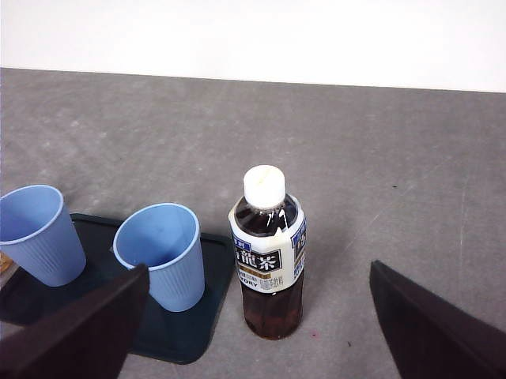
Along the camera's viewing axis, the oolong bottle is 27.0 centimetres out.
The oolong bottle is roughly 5.8 centimetres across.
